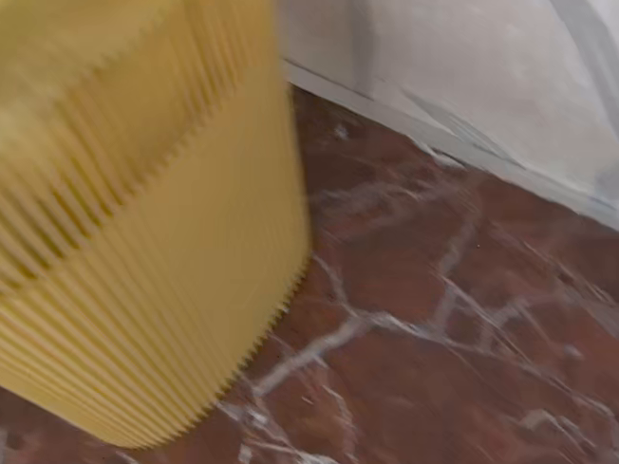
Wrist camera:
Checking: how far is the point at (97,245) from my camera right now? Tell me briefly. -> I'd say 23.5 centimetres.
Which is the far one, the point at (385,99) or the point at (479,51)? Tell me briefly. -> The point at (385,99) is farther.
What depth does the camera see the point at (593,122) at? Tell me briefly. -> Estimated at 41.5 centimetres.
Depth reading at the point at (226,169)? Tell me briefly. -> Roughly 28.2 centimetres from the viewpoint.
